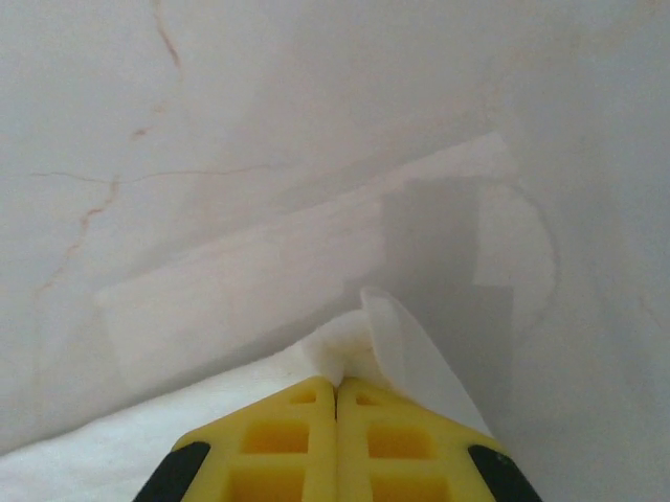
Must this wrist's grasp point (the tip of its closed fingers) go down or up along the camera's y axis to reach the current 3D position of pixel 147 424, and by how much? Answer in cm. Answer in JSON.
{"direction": "down", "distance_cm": 2.4}

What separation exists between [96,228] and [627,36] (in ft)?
0.547

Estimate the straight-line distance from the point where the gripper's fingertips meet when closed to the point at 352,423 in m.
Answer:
0.024

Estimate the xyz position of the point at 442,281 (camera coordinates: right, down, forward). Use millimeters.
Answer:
(31, 9, 118)

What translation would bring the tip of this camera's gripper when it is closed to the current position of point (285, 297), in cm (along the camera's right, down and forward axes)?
(-1.6, -1.9, 3.5)

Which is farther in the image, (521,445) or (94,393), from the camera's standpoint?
(94,393)

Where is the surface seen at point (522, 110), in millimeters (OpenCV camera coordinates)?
(51, -38, 109)

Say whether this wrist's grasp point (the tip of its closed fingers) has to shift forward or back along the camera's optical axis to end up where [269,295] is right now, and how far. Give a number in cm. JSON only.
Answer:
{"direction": "forward", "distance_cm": 3.6}

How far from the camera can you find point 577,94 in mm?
106

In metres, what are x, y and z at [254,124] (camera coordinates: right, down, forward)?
(-0.024, -0.039, 0.125)

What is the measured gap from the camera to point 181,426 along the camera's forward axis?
133 millimetres

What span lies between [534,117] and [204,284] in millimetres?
109

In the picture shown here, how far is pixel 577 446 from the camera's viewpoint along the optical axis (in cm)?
11.4

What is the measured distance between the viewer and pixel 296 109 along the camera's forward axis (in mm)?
122

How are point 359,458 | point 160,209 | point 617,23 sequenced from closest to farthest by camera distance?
point 359,458 < point 617,23 < point 160,209

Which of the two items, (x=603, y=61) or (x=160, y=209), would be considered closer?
(x=603, y=61)

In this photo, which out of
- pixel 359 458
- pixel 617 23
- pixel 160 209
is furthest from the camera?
pixel 160 209

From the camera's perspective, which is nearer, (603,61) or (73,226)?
(603,61)

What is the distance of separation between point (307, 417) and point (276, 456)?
1.2 cm

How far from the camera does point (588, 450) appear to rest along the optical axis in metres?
0.114

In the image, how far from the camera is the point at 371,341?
109 mm

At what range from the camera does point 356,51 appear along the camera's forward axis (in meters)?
0.117

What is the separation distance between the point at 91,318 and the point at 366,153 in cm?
11.2

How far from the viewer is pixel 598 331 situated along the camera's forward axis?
110 millimetres

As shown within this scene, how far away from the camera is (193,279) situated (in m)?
0.135

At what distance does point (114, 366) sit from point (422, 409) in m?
0.117
